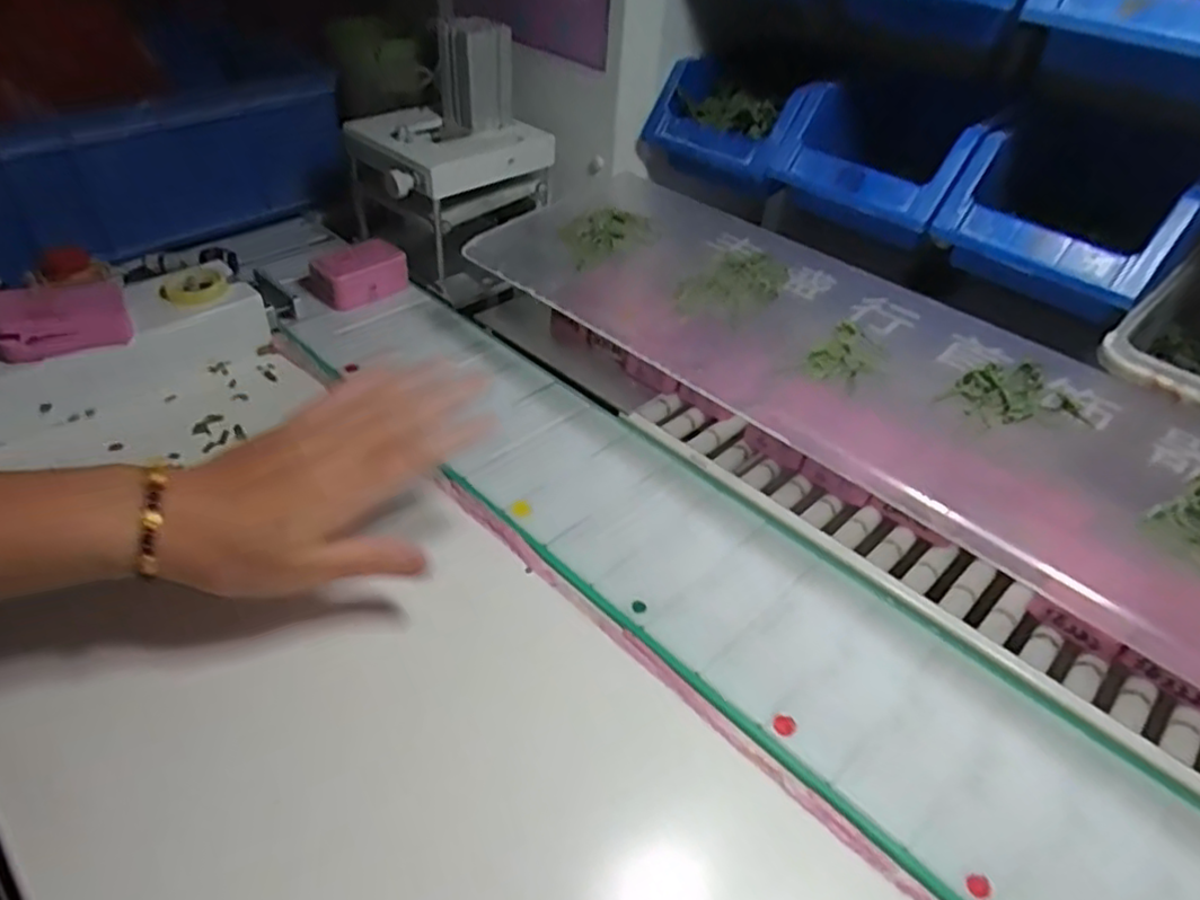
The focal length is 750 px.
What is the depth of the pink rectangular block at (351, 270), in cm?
62.8
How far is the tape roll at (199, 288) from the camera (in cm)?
54.7
